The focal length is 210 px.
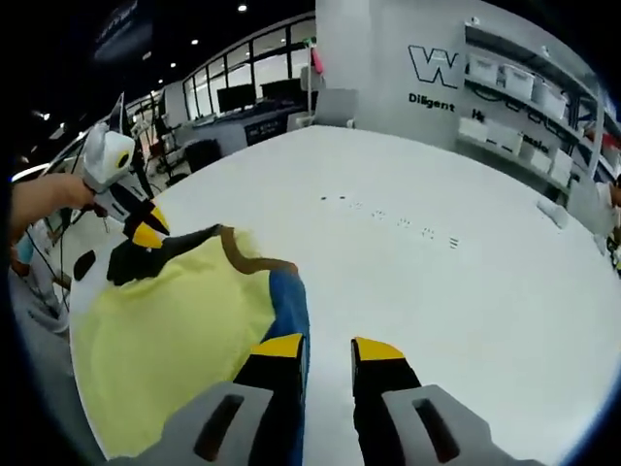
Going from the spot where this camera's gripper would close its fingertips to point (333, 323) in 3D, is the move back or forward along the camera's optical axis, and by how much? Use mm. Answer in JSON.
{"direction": "forward", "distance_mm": 61}

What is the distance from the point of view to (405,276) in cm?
22.6

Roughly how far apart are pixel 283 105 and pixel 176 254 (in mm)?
2312

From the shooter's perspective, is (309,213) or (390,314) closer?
(390,314)

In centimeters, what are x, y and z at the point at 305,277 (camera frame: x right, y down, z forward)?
(-1.9, 4.0, 23.3)

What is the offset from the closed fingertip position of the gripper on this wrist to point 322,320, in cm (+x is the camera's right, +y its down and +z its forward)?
(-1.0, 2.2, 6.4)

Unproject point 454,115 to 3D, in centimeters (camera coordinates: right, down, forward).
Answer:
(144.9, -138.9, 155.1)

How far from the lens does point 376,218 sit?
0.309 m

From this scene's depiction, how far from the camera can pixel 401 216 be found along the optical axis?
1.031ft

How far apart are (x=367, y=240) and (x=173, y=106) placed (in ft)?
21.610

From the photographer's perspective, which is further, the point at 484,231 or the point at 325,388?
the point at 484,231

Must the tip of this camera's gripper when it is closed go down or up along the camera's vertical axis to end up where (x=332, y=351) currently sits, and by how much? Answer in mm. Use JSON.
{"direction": "down", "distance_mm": 44}

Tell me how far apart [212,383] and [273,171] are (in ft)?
1.501

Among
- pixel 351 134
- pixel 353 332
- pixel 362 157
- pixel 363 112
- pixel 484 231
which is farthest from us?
pixel 363 112

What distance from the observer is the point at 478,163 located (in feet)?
1.835

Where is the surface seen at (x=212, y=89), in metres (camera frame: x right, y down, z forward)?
(-2.845, -3.978, 3.634)

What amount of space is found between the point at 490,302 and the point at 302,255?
0.253 meters

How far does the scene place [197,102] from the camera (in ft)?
12.978

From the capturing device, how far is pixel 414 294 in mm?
206

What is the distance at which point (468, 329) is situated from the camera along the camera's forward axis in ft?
0.536

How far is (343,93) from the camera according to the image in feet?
5.807

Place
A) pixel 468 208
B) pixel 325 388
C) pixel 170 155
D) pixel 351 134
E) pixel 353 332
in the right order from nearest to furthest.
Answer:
pixel 325 388 < pixel 353 332 < pixel 468 208 < pixel 351 134 < pixel 170 155

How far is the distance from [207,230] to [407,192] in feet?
1.184

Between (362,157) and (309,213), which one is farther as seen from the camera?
(362,157)

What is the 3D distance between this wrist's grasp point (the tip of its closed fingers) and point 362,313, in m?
0.076

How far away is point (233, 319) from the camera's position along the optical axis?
188 millimetres

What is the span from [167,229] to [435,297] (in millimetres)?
375
